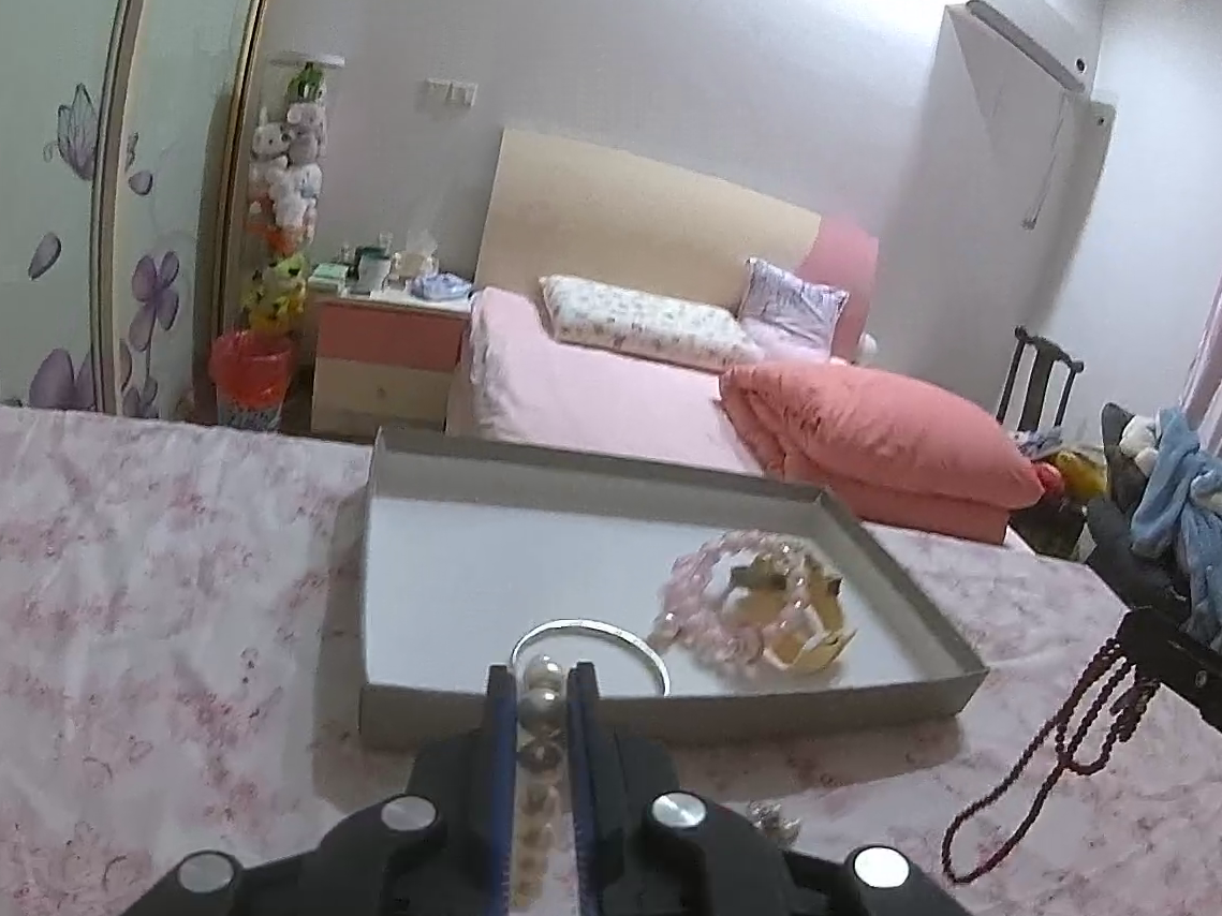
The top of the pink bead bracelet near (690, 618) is 0.016 metres above the work surface.
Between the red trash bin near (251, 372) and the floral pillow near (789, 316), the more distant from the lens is the floral pillow.
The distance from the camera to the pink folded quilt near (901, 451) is 1.187 metres.
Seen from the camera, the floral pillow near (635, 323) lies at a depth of 1.792 metres.
